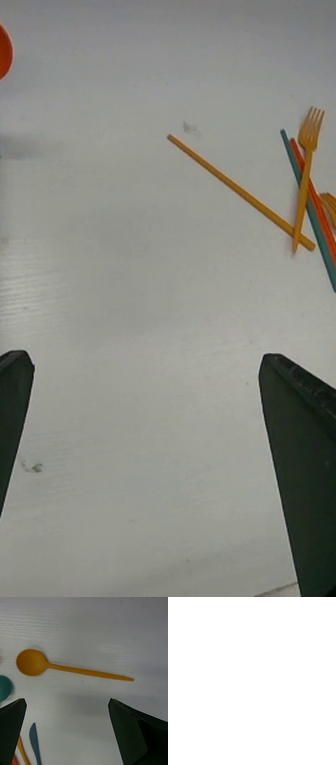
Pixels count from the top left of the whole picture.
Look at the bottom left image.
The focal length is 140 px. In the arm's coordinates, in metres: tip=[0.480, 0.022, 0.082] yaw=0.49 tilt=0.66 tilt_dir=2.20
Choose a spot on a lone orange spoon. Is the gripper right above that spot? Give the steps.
Lone orange spoon: at (31, 661)
Going straight down, the gripper lands at: (72, 685)
Error right in the image ≈ -0.062 m
Error up in the image ≈ 0.039 m
Image right, in the arm's axes = (cos(yaw), sin(yaw)) = (cos(0.49), sin(0.49)) = (0.882, 0.471)
Image up, in the arm's axes = (-sin(yaw), cos(yaw)) = (-0.471, 0.882)
Move = error right × image right + error up × image up = -0.062 × (0.882, 0.471) + 0.039 × (-0.471, 0.882) = (-0.073, 0.005) m
Goal = tip + move = (0.480, 0.022) + (-0.073, 0.005) = (0.407, 0.027) m
Length of the move = √((-0.073)² + 0.005²) = 0.073 m
Lined up (within 0.02 m)? 0.073 ≥ 0.02, so no
